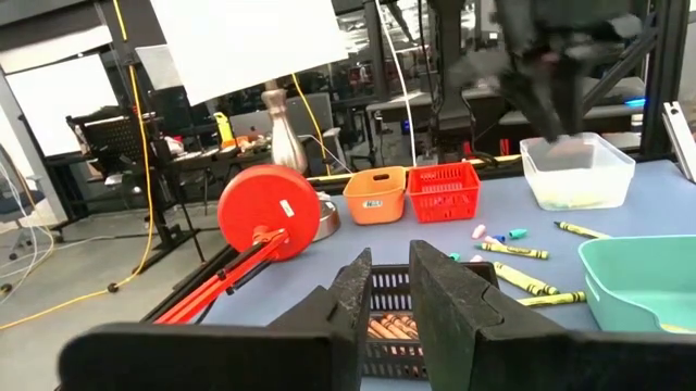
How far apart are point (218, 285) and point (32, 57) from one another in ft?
13.62

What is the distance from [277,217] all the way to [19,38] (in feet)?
13.68

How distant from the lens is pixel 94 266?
2753 mm

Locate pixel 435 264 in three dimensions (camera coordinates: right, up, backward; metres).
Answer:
(0.021, -0.016, -0.087)

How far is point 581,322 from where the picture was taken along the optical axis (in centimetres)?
31.8

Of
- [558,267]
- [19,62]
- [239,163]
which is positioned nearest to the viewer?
[558,267]

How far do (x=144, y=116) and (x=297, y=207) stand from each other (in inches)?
77.92

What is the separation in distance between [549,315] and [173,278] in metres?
2.45

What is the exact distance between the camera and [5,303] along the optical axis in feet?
7.98

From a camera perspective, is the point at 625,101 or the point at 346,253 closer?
the point at 346,253

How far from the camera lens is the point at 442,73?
0.65 m

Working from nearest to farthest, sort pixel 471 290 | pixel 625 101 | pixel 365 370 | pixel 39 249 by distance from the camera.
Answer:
pixel 471 290 < pixel 365 370 < pixel 625 101 < pixel 39 249

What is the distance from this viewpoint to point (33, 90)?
2.96 meters

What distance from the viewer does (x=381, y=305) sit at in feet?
1.23

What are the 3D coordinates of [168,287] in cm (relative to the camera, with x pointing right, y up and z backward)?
(-116.1, -56.0, -221.6)

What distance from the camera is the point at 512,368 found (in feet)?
0.15

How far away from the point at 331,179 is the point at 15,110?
3965 mm

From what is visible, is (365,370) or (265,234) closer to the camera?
(365,370)

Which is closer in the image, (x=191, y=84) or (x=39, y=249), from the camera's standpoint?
(x=191, y=84)

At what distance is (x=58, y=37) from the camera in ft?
10.14

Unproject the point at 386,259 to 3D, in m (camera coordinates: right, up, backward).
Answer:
(0.049, -0.083, -0.490)

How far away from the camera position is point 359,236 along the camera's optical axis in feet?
1.88

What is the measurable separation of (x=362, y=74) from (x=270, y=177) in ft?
9.10
